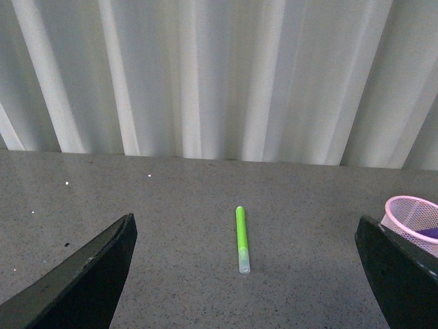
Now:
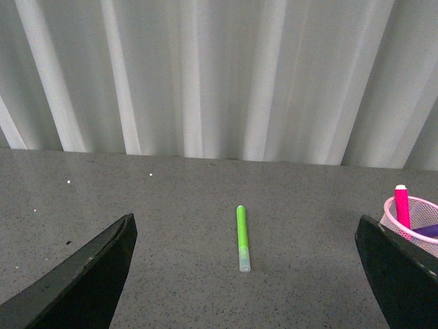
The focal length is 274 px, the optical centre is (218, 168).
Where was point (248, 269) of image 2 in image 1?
[247, 270]
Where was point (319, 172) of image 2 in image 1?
[319, 172]
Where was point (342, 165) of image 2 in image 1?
[341, 165]
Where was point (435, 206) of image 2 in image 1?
[435, 206]
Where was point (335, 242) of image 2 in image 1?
[335, 242]
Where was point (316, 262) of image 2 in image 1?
[316, 263]
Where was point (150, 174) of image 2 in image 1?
[149, 175]
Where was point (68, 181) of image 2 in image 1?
[66, 183]
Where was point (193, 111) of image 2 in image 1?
[192, 111]
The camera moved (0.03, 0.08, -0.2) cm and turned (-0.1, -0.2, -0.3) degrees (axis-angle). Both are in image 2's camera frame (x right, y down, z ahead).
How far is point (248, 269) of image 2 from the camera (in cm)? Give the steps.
In image 1: (247, 270)
Lens distortion: small
With the camera's turn undone = (247, 270) rotated by (0.1, 0.2, 0.3) degrees = (247, 270)
Shift in x = 247 - 248 = -1 px, too small to triangulate
Depth ≈ 39.7 cm
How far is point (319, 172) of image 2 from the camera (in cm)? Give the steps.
In image 1: (319, 172)
Lens distortion: small
With the camera's turn undone = (319, 172) rotated by (0.1, 0.2, 0.3) degrees = (320, 172)
Shift in x = 320 - 319 = 1 px, too small to triangulate
Depth ≈ 64.7 cm
